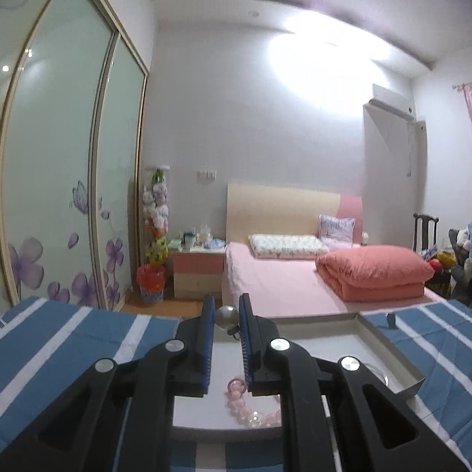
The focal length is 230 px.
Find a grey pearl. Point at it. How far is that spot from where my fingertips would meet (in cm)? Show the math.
Where the fingertips would meet: pixel (226, 305), depth ≈ 13.1 cm
Grey pearl: pixel (226, 316), depth ≈ 11.4 cm
Ahead = object depth - fingertip depth = 11.4 - 13.1 = -1.7 cm
Right of the fingertips ≈ 0.0 cm
Down from the fingertips ≈ 0.2 cm
Straight-line distance = √(ahead² + right² + down²) = √((-1.7)² + 0.0² + 0.2²) = 1.7 cm
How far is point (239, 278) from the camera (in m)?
1.411
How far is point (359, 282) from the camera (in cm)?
105.4
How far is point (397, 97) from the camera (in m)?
1.825
